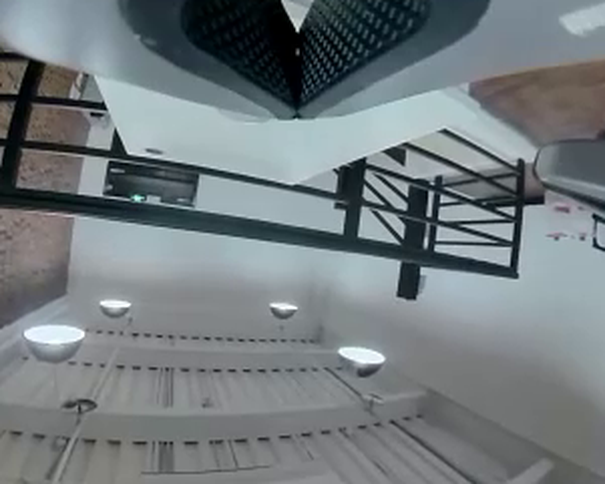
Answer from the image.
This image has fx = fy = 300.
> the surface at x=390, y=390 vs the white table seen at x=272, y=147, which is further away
The surface at x=390, y=390 sits farther back.
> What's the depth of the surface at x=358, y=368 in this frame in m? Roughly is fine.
Estimated at 2.9 m.
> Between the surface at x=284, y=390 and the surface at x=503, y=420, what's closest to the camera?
The surface at x=503, y=420 is the nearer one.
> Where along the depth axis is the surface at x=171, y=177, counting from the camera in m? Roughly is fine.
It's 6.1 m away.
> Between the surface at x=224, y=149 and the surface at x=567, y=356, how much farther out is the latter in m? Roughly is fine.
Looks like 1.6 m.
